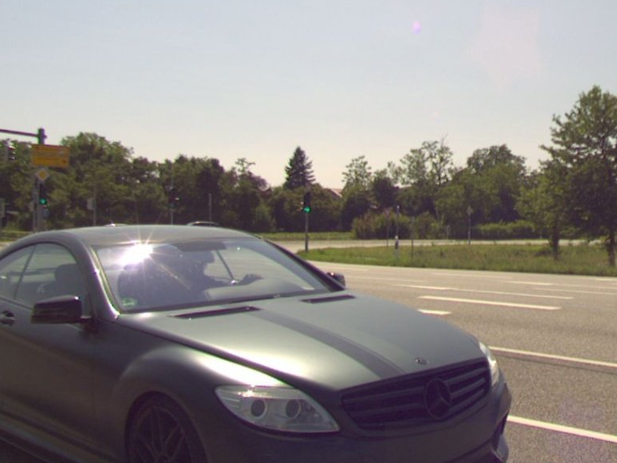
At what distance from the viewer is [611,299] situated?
13027 millimetres

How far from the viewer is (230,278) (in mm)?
6424

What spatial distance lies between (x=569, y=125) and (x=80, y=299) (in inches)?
1118

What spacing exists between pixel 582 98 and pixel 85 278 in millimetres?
27856

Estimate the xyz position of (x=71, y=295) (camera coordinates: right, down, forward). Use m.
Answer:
(-1.78, 0.48, 6.63)

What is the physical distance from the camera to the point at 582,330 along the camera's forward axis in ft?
30.7

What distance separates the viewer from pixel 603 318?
10.4 meters

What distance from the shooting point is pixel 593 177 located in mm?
30777

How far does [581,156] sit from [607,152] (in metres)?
3.15

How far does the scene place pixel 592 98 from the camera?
30.7 m

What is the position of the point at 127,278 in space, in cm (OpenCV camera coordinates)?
(-143, 37, 690)

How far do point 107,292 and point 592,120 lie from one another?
28.1m

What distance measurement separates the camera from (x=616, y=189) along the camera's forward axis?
29568 mm

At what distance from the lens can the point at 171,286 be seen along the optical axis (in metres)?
5.85

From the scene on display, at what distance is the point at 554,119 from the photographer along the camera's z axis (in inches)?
1252

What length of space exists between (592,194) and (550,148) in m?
3.23

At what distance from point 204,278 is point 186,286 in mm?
458

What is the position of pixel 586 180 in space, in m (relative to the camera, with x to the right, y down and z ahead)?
(10.74, -1.93, 29.68)
